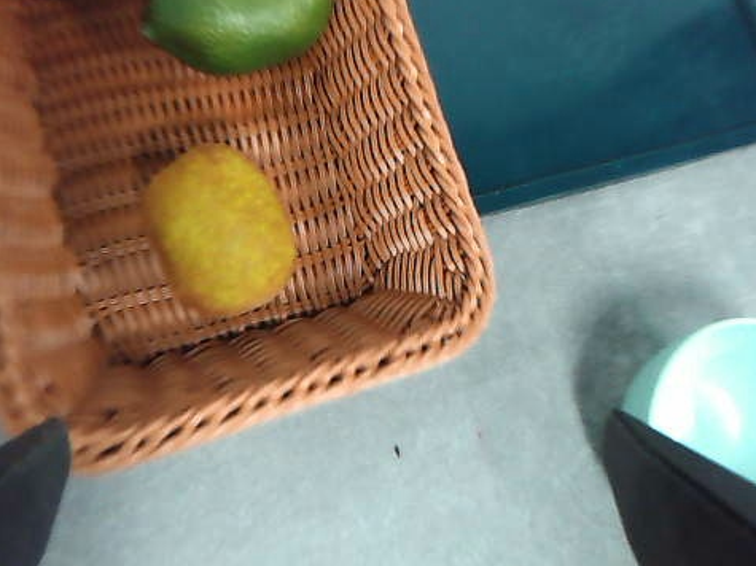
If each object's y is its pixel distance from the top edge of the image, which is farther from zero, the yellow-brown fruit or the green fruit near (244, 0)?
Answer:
the yellow-brown fruit
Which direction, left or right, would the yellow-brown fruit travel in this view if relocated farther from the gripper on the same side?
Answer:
left
